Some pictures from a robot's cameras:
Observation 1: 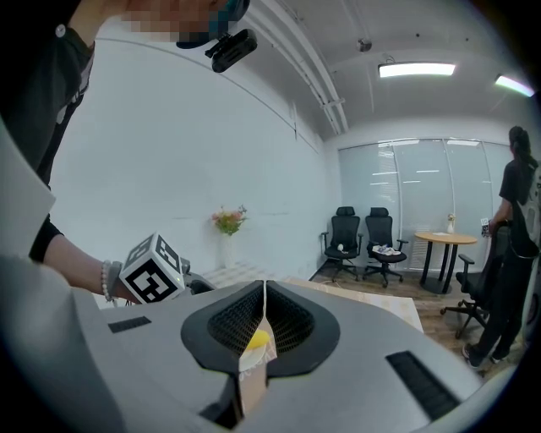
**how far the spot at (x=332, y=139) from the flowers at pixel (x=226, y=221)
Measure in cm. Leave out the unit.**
263

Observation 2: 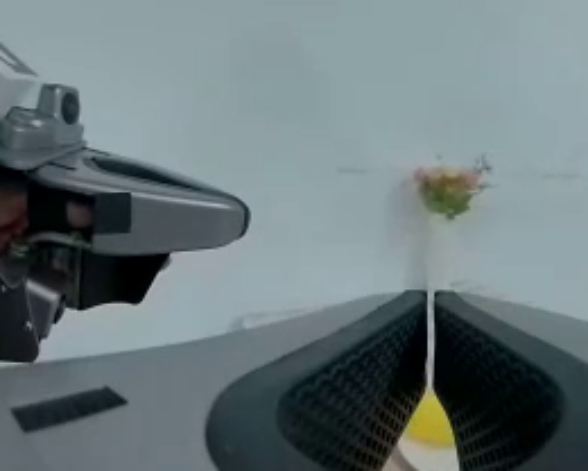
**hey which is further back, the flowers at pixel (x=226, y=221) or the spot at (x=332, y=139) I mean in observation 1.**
spot at (x=332, y=139)

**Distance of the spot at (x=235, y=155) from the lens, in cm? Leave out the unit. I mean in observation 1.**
79

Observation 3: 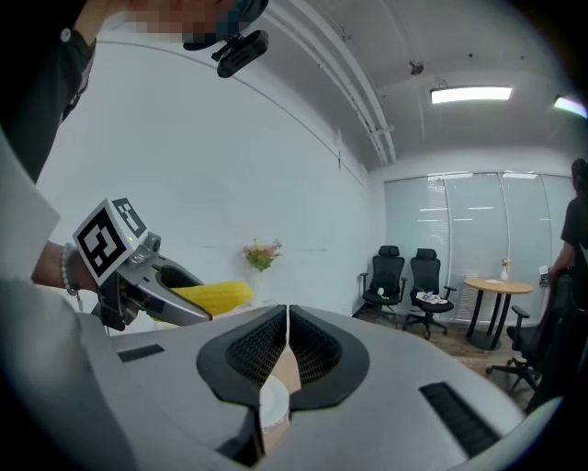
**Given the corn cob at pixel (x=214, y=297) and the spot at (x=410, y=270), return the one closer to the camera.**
corn cob at pixel (x=214, y=297)

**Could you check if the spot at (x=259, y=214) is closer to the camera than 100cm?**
Yes

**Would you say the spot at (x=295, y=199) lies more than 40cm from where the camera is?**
Yes

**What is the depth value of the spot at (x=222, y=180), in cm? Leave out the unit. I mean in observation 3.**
61

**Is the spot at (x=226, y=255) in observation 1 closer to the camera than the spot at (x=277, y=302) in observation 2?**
Yes

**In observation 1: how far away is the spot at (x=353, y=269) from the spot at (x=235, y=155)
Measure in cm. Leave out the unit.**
237

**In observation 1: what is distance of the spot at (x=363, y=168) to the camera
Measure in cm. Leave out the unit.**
189

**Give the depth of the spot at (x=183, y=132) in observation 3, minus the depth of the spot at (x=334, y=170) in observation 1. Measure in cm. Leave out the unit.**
-173

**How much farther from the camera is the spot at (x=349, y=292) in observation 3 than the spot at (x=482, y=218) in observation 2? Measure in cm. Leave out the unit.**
74

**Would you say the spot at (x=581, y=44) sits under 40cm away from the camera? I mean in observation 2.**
No

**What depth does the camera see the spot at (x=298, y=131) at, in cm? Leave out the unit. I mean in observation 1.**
146

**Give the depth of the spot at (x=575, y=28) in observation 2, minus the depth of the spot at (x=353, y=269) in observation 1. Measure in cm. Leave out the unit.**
-104

